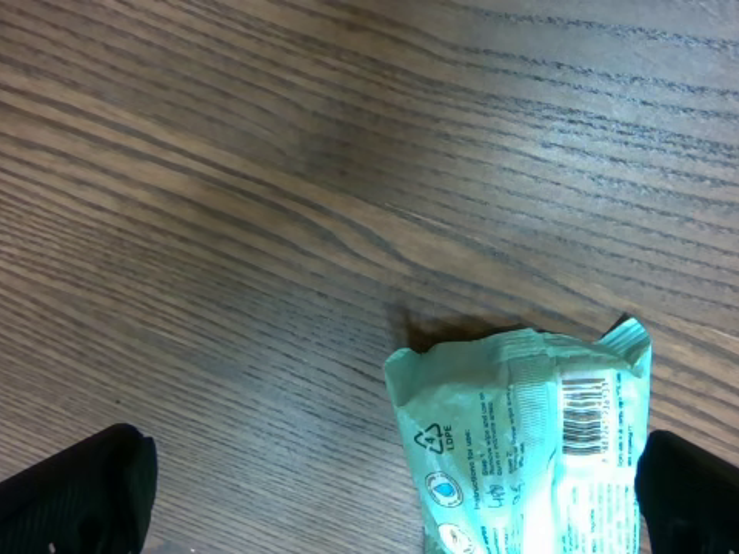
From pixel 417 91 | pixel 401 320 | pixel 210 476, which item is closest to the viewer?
pixel 417 91

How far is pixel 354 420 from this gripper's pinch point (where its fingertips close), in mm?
89

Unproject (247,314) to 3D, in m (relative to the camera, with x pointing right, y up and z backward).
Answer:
(-0.043, -0.013, -0.177)

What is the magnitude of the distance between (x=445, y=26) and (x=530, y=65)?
0.088ft

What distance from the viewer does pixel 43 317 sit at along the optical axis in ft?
0.62

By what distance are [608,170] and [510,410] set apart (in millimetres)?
78

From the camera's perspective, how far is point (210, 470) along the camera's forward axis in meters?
0.20

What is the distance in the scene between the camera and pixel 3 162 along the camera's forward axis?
0.570ft

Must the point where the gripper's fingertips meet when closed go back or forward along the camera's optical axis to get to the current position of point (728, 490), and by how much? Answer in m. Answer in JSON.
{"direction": "back", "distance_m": 0.026}

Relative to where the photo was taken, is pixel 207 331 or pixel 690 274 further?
pixel 207 331

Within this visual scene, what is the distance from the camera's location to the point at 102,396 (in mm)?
195

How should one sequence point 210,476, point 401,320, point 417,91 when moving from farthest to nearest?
point 210,476 → point 401,320 → point 417,91

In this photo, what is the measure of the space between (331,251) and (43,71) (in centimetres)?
10.9

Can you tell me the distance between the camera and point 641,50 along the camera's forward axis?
137 mm

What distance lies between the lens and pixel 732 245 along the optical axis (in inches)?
5.79

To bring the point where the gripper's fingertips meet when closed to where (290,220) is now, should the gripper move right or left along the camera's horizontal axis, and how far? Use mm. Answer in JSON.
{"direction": "left", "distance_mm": 28}

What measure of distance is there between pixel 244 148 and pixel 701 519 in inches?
5.82

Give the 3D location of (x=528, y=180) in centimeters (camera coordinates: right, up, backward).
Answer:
(4.9, 2.9, -15.1)

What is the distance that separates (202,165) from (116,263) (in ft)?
0.16

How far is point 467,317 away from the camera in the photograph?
165mm

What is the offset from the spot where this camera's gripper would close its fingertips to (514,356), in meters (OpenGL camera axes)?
(0.045, 0.008, -0.065)

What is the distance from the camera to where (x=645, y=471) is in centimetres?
9.1

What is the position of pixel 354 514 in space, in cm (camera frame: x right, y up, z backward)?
(-0.6, -9.3, -19.4)

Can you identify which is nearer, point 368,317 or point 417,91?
point 417,91

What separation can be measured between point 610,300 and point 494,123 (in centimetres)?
6.7

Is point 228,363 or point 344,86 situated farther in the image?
point 228,363

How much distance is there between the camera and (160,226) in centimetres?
17.2
